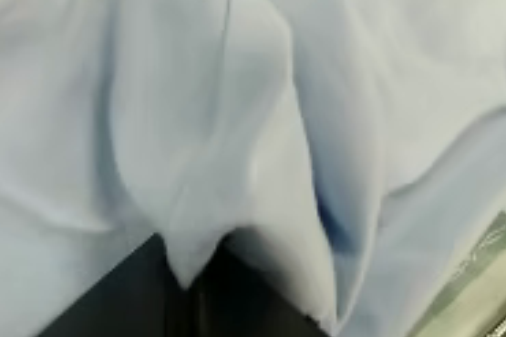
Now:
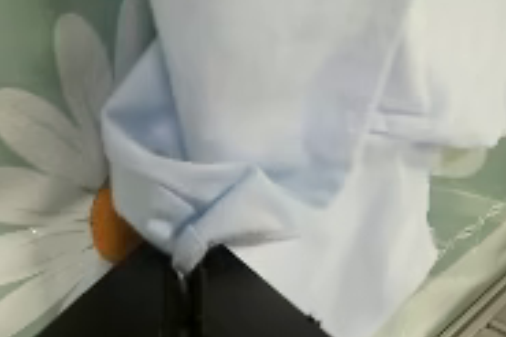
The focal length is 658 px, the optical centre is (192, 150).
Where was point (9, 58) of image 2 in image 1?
out of view
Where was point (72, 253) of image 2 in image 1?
out of view
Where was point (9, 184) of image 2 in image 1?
out of view
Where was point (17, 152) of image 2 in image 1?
out of view
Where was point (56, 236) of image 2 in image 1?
out of view
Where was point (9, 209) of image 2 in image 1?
out of view
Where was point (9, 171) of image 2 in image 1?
out of view
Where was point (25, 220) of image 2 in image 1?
out of view
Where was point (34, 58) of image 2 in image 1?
out of view
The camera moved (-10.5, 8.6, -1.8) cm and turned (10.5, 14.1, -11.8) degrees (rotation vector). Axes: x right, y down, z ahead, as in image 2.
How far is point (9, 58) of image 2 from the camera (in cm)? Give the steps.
Same point in image 1: out of view, so can't triangulate
Depth by eye: about 14.6 cm
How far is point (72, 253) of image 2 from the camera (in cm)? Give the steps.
Same point in image 1: out of view, so can't triangulate
Depth by eye: about 17.8 cm
